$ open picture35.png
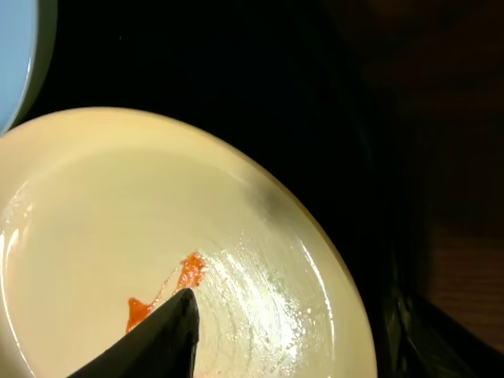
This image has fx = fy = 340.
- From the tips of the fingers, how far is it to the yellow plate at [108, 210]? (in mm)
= 91
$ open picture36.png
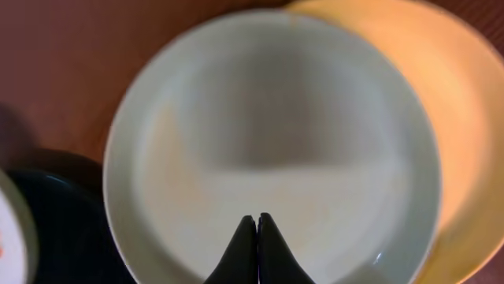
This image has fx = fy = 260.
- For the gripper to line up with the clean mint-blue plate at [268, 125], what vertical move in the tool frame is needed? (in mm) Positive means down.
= -8
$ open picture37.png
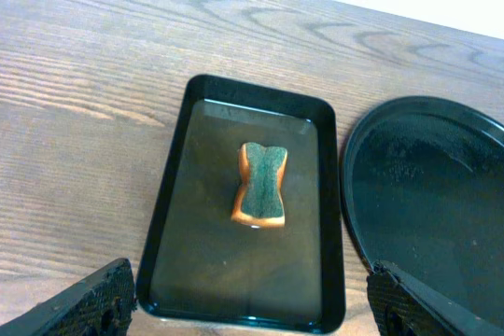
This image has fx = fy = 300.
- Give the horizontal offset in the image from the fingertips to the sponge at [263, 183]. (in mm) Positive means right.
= 13
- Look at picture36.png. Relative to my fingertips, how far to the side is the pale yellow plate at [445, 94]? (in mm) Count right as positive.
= 112
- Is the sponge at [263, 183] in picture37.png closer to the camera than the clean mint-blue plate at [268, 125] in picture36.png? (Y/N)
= N
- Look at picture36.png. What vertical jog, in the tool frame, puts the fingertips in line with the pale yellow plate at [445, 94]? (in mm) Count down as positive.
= -35
